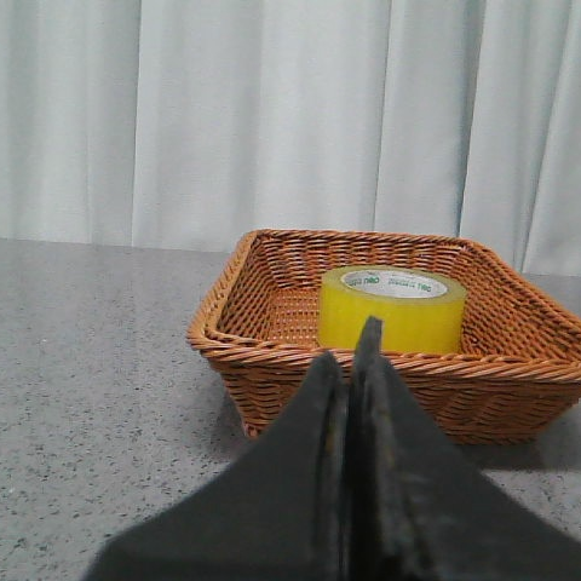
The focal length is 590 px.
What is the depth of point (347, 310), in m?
0.411
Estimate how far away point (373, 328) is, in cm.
14.6
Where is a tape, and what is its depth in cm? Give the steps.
Pixel: (419, 303)
Edges: (319, 304), (463, 312)
Size in pixels = √((463 − 319)² + (312 − 304)²) = 144 px
Real size ≈ 10.5 cm
Depth = focal length × real size / size in pixels = 590 × 10.5 / 144 = 43.0 cm
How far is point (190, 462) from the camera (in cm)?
31.4
